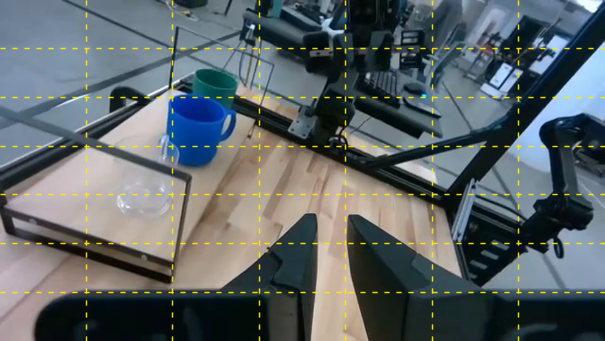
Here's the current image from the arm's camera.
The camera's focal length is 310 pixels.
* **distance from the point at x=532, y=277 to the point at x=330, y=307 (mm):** 2392
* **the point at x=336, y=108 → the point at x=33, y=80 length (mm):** 2260
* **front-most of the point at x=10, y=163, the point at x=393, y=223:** point at x=10, y=163
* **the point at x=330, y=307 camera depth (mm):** 445
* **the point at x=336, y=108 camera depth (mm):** 698
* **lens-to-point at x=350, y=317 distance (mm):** 443
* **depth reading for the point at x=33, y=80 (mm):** 1955
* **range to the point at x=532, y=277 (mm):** 2155
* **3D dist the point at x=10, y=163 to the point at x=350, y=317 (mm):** 531
